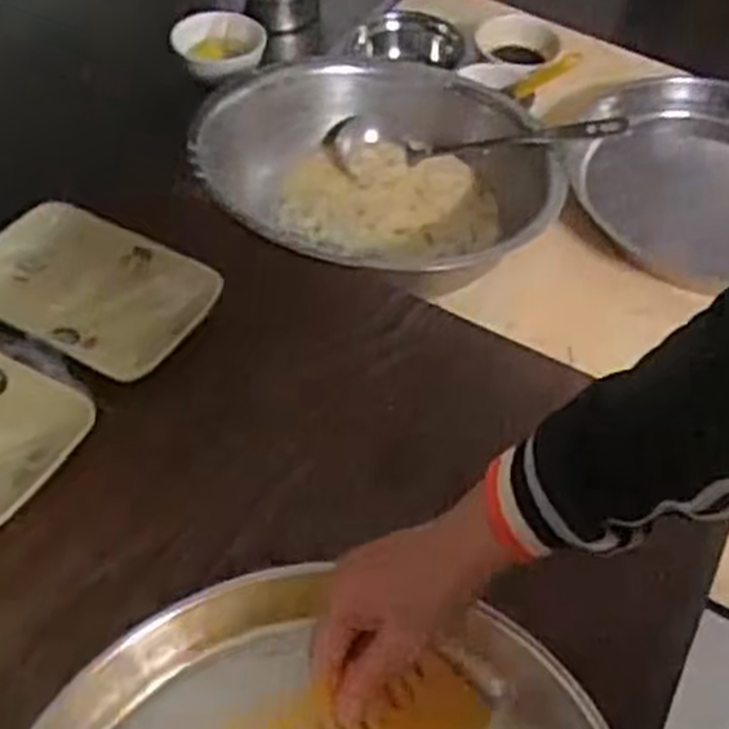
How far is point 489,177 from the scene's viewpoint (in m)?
1.03

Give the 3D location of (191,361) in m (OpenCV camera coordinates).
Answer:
(-0.127, -0.003, 0.741)

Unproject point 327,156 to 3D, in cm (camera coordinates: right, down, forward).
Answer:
(-4.1, -22.8, 105.8)

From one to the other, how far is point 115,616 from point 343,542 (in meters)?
0.16

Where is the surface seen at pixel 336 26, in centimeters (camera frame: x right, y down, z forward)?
(-3.9, -45.8, 128.9)

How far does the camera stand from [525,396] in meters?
0.76

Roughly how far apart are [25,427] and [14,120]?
2.353ft

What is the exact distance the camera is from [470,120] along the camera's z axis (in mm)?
1045

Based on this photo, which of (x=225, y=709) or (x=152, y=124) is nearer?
(x=225, y=709)

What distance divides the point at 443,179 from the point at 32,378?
507 mm

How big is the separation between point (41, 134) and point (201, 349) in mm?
712

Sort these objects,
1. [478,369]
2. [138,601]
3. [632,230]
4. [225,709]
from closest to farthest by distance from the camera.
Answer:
[225,709] → [138,601] → [478,369] → [632,230]

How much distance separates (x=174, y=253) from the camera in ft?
2.57

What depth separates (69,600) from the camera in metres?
0.66

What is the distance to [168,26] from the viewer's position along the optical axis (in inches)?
47.43

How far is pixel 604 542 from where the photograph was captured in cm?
49.5

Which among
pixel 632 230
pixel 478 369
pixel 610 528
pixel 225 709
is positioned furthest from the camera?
pixel 632 230

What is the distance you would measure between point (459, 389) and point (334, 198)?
0.35 meters

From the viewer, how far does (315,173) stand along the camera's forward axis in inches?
40.93

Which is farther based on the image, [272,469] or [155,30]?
[155,30]

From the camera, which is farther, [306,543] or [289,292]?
[289,292]

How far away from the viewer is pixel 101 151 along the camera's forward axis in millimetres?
1337

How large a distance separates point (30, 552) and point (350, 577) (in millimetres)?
243
